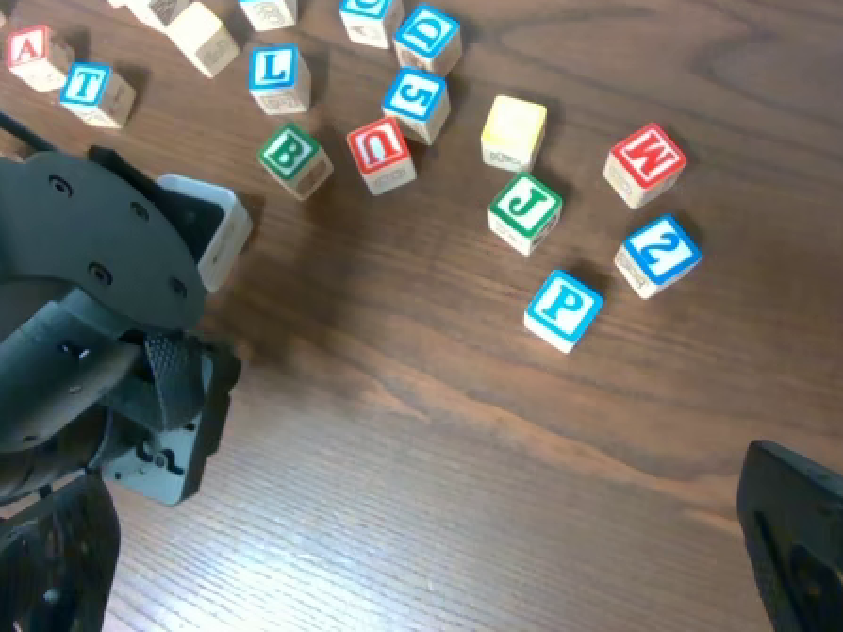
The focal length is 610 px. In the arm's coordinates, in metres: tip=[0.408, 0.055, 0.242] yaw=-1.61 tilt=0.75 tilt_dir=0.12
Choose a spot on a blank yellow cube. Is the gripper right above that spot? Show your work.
Blank yellow cube: pixel (513, 133)
Going straight down, the gripper lands at: (475, 492)
Error right in the picture ≈ 0.026 m
Error up in the picture ≈ 0.193 m
Picture right, in the arm's axes = (cos(yaw), sin(yaw)) = (cos(-1.61), sin(-1.61)) = (-0.039, -0.999)
Picture up, in the arm's axes = (-sin(yaw), cos(yaw)) = (0.999, -0.039)
Move = error right × picture right + error up × picture up = 0.026 × (-0.039, -0.999) + 0.193 × (0.999, -0.039) = (0.192, -0.034) m
New position = tip + move = (0.408, 0.055) + (0.192, -0.034) = (0.600, 0.021) m
Distance to move = √(0.192² + (-0.034)²) = 0.195 m
Lined up (within 0.02 m)? 0.195 ≥ 0.02, so no
